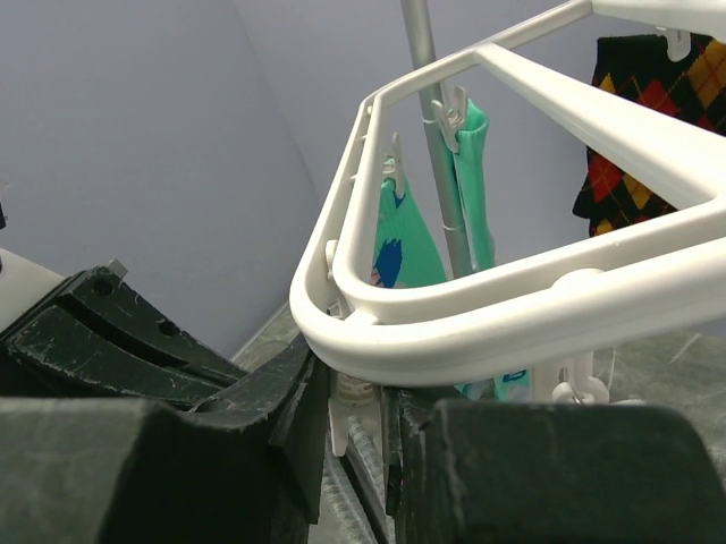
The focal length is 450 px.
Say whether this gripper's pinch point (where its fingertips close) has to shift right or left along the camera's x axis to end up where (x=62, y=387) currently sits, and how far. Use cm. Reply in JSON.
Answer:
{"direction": "left", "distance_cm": 11.2}

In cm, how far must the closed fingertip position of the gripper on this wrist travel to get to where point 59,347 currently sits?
11.4

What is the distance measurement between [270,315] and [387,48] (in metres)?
0.547

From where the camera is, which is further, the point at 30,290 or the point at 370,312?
the point at 30,290

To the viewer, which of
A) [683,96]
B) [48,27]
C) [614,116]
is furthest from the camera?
[48,27]

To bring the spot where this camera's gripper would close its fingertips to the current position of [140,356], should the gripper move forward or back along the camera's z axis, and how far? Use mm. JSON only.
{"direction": "forward", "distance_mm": 34}

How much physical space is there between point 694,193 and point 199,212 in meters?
0.739

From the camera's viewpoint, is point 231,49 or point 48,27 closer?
point 48,27

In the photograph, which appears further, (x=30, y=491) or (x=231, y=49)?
(x=231, y=49)

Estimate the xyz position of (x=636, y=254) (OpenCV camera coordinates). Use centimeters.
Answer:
(5.1, -0.3, 8.6)

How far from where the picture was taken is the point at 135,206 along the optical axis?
65.7 centimetres

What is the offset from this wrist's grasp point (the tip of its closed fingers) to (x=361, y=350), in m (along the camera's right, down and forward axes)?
(0.003, -0.002, -0.061)

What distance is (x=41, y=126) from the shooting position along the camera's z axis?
1.806 ft

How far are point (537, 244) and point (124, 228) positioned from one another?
61.2cm

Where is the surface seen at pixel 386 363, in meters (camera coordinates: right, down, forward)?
(0.003, 0.018, 0.087)

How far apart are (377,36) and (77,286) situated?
54.0cm

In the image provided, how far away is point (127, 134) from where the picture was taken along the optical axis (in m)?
0.629

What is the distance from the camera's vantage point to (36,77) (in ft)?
1.765

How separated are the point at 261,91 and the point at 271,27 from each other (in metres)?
0.113

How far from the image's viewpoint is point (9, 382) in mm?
161

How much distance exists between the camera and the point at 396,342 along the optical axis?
86 mm

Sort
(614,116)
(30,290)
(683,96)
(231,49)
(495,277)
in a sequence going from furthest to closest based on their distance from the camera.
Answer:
(231,49) > (683,96) > (30,290) > (614,116) > (495,277)

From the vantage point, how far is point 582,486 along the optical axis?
0.097 ft

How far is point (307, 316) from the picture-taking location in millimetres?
104

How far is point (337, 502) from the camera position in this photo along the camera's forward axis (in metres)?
0.551

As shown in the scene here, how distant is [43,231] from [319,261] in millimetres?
610

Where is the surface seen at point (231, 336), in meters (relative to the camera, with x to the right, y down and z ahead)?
(-0.265, 0.126, 0.841)
